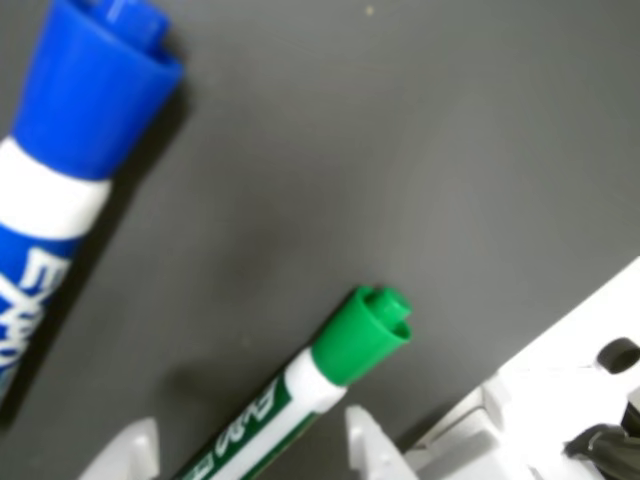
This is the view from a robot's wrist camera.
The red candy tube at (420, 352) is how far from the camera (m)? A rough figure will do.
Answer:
not found
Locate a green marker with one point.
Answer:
(330, 364)
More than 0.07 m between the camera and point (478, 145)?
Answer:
yes
